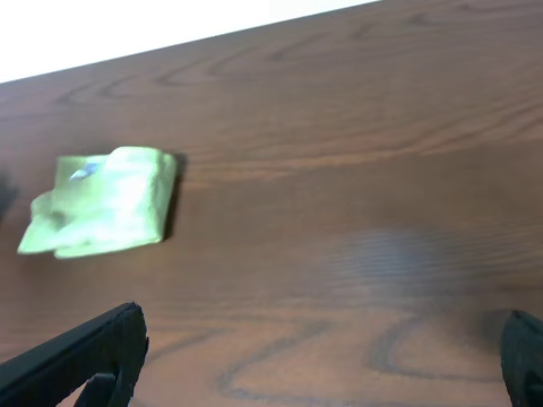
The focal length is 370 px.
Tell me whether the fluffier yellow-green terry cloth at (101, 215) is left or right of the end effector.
Left
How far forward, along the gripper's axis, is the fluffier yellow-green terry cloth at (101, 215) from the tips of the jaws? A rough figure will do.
29 cm
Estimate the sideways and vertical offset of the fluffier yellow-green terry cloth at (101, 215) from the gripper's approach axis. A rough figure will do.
Left: 25 cm / down: 11 cm
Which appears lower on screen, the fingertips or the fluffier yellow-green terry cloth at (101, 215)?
The fingertips
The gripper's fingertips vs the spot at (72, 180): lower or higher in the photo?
Lower
